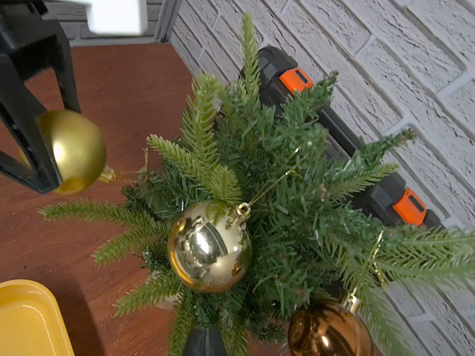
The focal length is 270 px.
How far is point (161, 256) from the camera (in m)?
0.262
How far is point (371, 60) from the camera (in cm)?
49.0
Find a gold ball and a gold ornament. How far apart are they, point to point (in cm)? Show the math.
Gold ball: at (209, 243), depth: about 17.1 cm
Gold ornament: at (72, 134), depth: about 17.3 cm
Gap in the image plane: about 10.8 cm
Depth gap = 17.3 - 17.1 = 0.2 cm
Total distance = sqrt(gap in the image plane^2 + depth gap^2) = sqrt(10.8^2 + 0.2^2) = 10.8 cm
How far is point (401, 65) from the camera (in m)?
0.459
